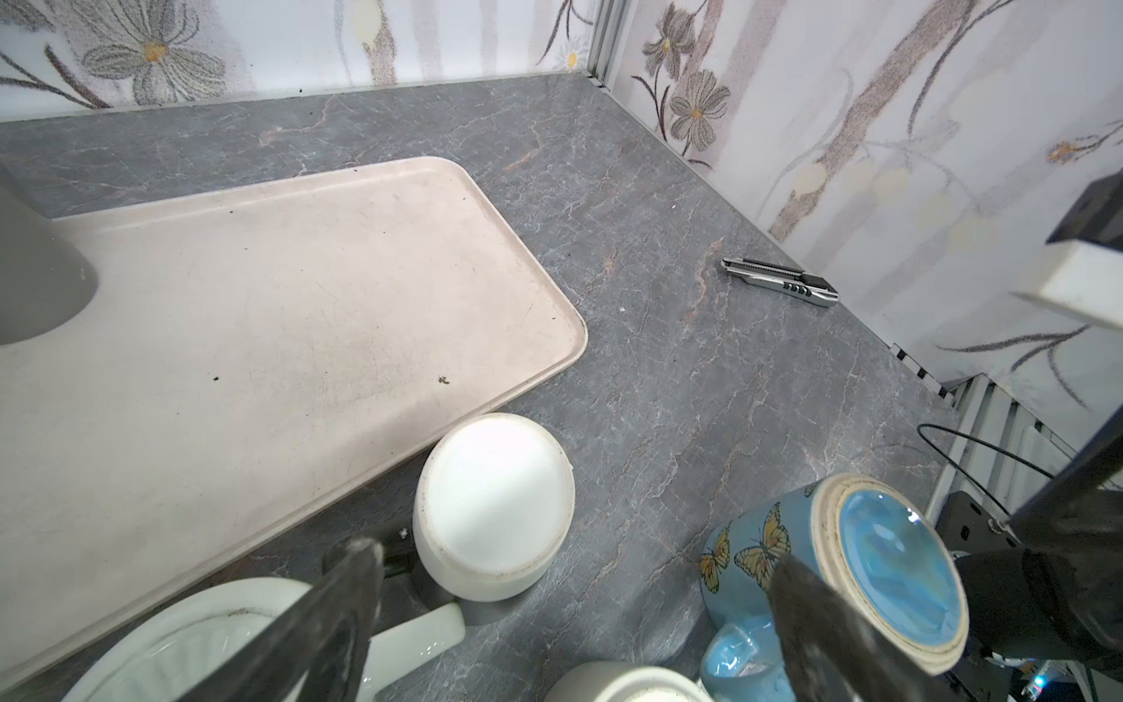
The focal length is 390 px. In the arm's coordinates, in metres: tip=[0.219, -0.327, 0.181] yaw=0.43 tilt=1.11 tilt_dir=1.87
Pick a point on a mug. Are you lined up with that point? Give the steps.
Mug: at (848, 525)
Where the gripper would land, going straight down: (490, 620)
Offset right in the image ≈ 0.157 m
Offset up in the image ≈ 0.031 m
Image right, in the arm's axes = (cos(yaw), sin(yaw)) = (cos(0.43), sin(0.43)) = (0.909, 0.417)
Image up, in the arm's axes = (-sin(yaw), cos(yaw)) = (-0.417, 0.909)
Move = offset right × image right + offset up × image up = 0.157 × (0.909, 0.417) + 0.031 × (-0.417, 0.909) = (0.130, 0.094) m
Goal = tip + move = (0.219, -0.327) + (0.130, 0.094) = (0.349, -0.233) m
Length of the move = √(0.130² + 0.094²) = 0.160 m
Lined up (within 0.02 m)? 0.160 ≥ 0.02, so no
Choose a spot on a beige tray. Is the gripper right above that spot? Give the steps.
Beige tray: at (310, 317)
Where the gripper would land, going straight down: (490, 620)
Offset right in the image ≈ -0.156 m
Offset up in the image ≈ 0.176 m
Image right, in the arm's axes = (cos(yaw), sin(yaw)) = (cos(0.43), sin(0.43)) = (0.909, 0.417)
Image up, in the arm's axes = (-sin(yaw), cos(yaw)) = (-0.417, 0.909)
Move = offset right × image right + offset up × image up = -0.156 × (0.909, 0.417) + 0.176 × (-0.417, 0.909) = (-0.215, 0.095) m
Goal = tip + move = (0.219, -0.327) + (-0.215, 0.095) = (0.004, -0.232) m
Length of the move = √((-0.215)² + 0.095²) = 0.235 m
Lined up (within 0.02 m)? 0.235 ≥ 0.02, so no
